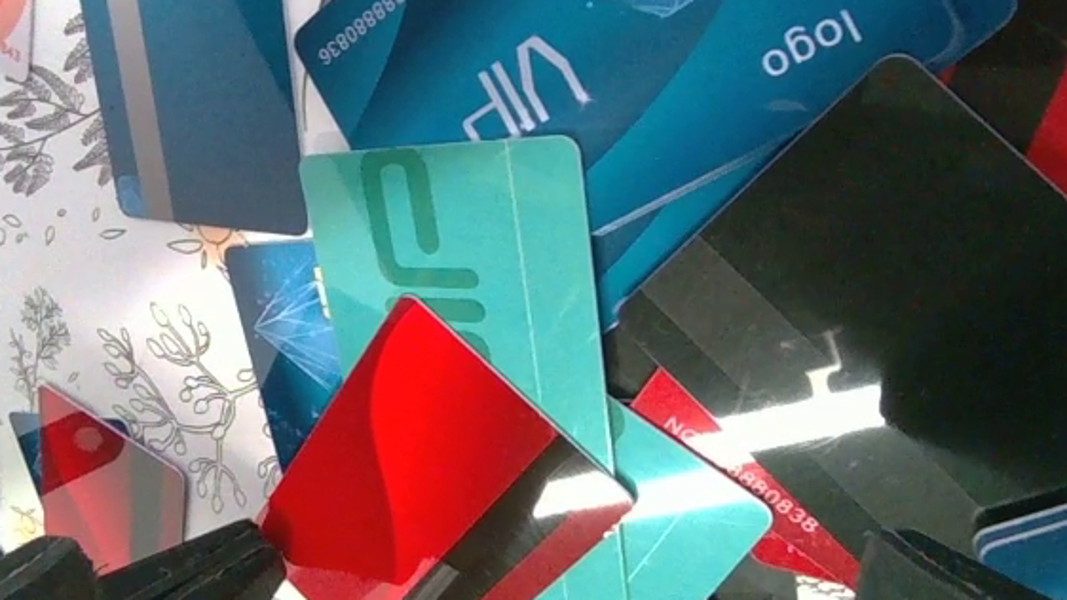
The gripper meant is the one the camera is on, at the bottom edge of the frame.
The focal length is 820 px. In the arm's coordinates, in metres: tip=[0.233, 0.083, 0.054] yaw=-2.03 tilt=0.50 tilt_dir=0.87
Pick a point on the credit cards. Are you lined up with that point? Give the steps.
Credit cards: at (648, 33)
Going straight down, the gripper lands at: (618, 414)
Gap right in the picture ≈ 0.002 m
Gap up in the picture ≈ 0.059 m
Picture right, in the arm's axes = (cos(yaw), sin(yaw)) = (cos(-2.03), sin(-2.03)) = (-0.443, -0.896)
Picture up, in the arm's axes = (-sin(yaw), cos(yaw)) = (0.896, -0.443)
Move = gap right · picture right + gap up · picture up = 0.002 · (-0.443, -0.896) + 0.059 · (0.896, -0.443) = (0.052, -0.028) m
Goal = tip + move = (0.233, 0.083) + (0.052, -0.028) = (0.285, 0.055) m
Length of the move = √(0.052² + (-0.028)²) = 0.059 m
Lined up (within 0.02 m)? 0.059 ≥ 0.02, so no
